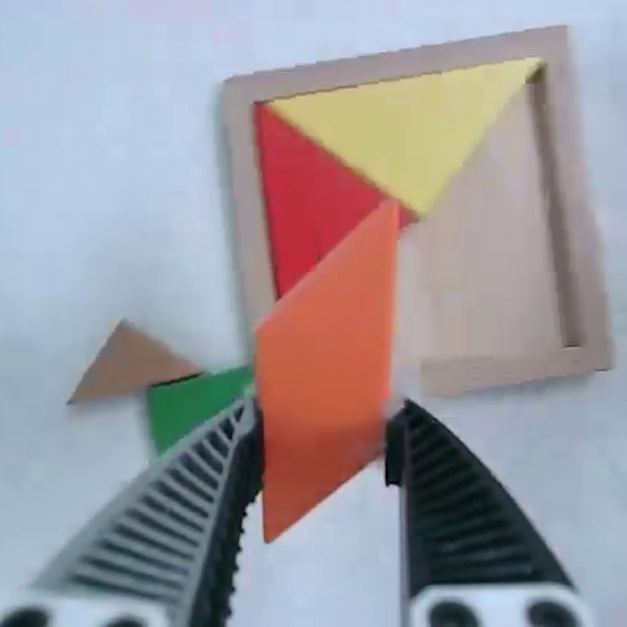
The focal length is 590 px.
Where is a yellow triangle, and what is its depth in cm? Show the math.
Location: (414, 116)
Endpoints: (403, 77), (426, 215)
Apparent span = sqrt((426 - 403)**2 + (215 - 77)**2) = 140 px
Actual span ~ 4.9 cm
Depth = focal length * actual span / apparent span = 590 * 4.9 / 140 = 20.6 cm
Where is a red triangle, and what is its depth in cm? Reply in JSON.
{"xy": [311, 208], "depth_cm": 20.3}
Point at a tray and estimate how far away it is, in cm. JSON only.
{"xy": [581, 263], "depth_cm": 20.1}
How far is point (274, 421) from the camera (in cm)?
11.7
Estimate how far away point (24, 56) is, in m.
0.217
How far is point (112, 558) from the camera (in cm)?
8.1
